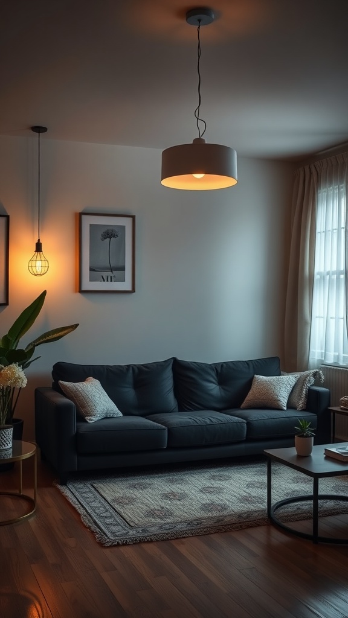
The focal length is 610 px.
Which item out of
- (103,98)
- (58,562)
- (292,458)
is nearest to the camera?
(58,562)

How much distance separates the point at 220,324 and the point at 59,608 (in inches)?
148

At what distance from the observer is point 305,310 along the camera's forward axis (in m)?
5.98

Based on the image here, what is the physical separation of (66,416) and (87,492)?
550mm

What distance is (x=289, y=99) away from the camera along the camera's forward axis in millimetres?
4297

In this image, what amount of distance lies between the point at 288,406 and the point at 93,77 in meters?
3.14

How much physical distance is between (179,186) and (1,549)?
7.45 ft

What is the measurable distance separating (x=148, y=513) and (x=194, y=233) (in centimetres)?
297

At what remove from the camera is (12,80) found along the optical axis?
3.95m

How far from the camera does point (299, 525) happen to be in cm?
356

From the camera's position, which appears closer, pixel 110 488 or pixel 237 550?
pixel 237 550

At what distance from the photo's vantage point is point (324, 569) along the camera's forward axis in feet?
9.76

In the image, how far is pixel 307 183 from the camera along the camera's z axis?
604 centimetres

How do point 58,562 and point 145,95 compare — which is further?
point 145,95

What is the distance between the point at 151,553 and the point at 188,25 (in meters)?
2.74

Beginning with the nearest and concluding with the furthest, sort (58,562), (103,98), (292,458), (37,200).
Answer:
(58,562), (292,458), (103,98), (37,200)

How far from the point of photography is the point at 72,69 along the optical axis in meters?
3.73

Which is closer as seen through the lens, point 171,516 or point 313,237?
point 171,516

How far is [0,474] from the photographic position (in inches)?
184

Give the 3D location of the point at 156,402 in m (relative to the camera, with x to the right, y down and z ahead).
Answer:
(-0.15, 0.81, 5.23)

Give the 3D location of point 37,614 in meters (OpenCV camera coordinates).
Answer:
(-0.56, 1.26, 2.52)

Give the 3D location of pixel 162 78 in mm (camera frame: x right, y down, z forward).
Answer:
(-75, -1464, 3879)

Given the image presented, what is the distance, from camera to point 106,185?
18.3 ft
